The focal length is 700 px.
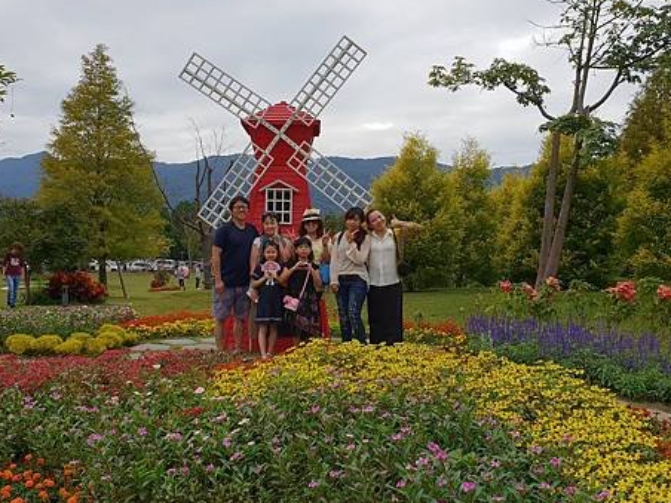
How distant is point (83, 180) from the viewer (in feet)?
84.4

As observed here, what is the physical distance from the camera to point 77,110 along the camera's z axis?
26.4 metres

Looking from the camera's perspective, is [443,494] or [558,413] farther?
[558,413]

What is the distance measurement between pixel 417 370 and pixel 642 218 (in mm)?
14858

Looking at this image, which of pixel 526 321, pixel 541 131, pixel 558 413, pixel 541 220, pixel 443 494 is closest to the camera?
pixel 443 494

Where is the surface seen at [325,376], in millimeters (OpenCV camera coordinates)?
(-76, 954, 5359)

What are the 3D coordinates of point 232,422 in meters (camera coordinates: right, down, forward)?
(-0.65, 1.07, 4.38)

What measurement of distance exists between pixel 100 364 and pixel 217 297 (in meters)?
1.60

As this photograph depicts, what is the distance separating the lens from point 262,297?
7432 mm

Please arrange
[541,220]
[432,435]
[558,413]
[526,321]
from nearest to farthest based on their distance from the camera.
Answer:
[432,435] < [558,413] < [526,321] < [541,220]

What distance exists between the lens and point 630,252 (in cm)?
1932

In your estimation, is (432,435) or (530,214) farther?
(530,214)

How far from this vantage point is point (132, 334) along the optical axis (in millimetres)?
10213

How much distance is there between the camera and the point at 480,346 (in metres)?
7.86

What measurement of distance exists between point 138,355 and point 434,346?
3501 millimetres

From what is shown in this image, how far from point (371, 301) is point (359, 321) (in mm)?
240

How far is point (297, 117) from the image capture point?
1035 cm

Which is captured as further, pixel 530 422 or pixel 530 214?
pixel 530 214

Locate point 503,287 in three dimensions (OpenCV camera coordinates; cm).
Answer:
(209, 44, 883)

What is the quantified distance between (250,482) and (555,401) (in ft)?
8.85

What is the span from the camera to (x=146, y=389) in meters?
5.45

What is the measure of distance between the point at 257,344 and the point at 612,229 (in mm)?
15600

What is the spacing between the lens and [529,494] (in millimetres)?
3270
